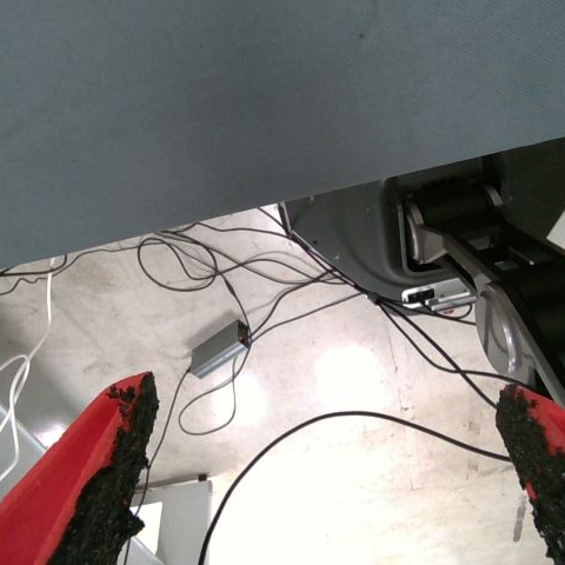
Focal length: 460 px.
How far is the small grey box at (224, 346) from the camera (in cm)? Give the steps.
True size ≈ 23.3 cm
Edge pixels: (190, 370), (248, 330)
Size in pixels = √((248 - 190)² + (370 - 330)²) = 70 px
Depth = focal length · true size / size in pixels = 460 · 23.3 / 70 = 153.1 cm
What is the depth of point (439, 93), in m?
0.21
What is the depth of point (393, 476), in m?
2.41
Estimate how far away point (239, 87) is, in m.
0.20
